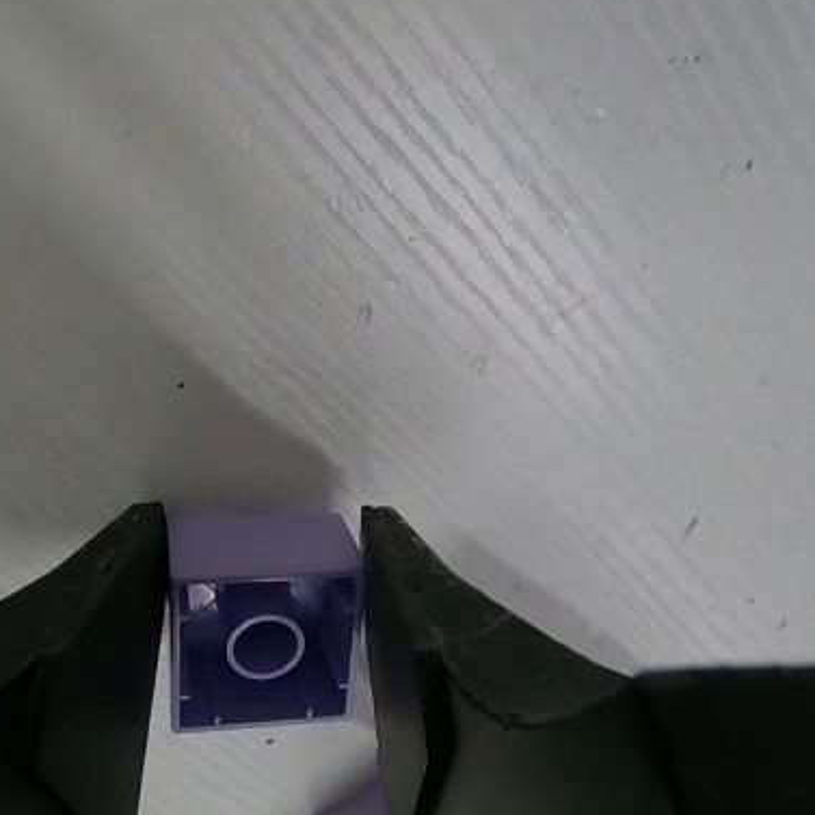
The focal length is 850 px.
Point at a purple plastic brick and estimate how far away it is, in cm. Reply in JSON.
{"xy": [266, 586], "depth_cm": 14.3}
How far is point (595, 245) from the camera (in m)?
0.148
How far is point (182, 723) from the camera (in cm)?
14.3
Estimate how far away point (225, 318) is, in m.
0.139
